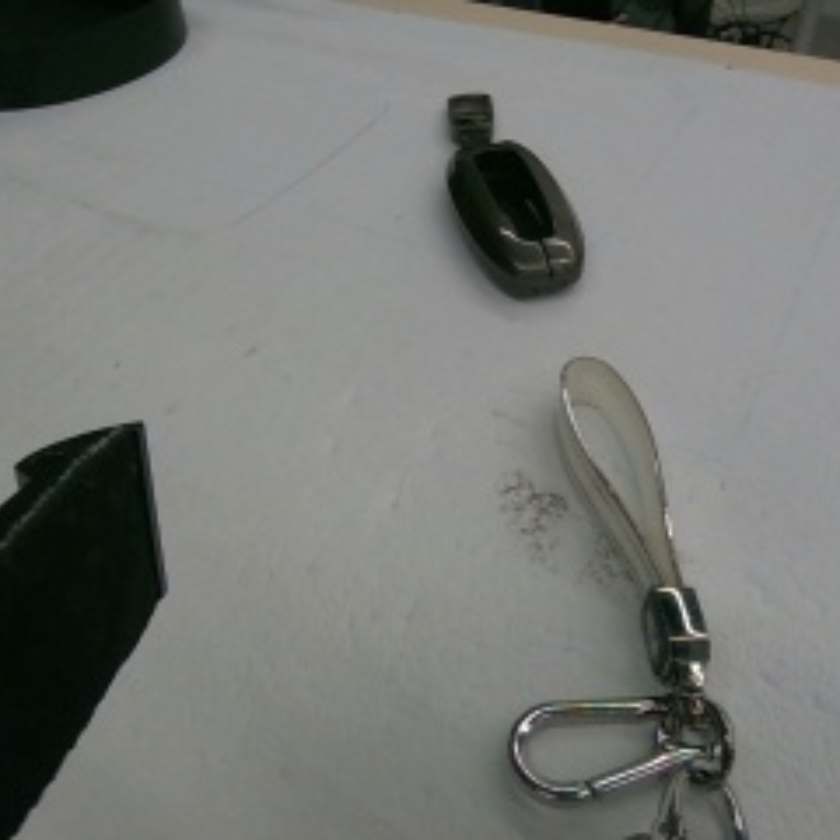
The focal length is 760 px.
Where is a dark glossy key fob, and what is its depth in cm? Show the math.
Location: (512, 211)
Opposite edges: (458, 218), (549, 173)
Size in pixels = sqrt((549 - 458)**2 + (218 - 173)**2) = 102 px
Actual size ~ 3.8 cm
Distance = focal length * actual size / size in pixels = 760 * 3.8 / 102 = 28.3 cm
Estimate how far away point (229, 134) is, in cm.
35.3
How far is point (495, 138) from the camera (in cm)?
33.8
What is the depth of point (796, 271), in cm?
25.8
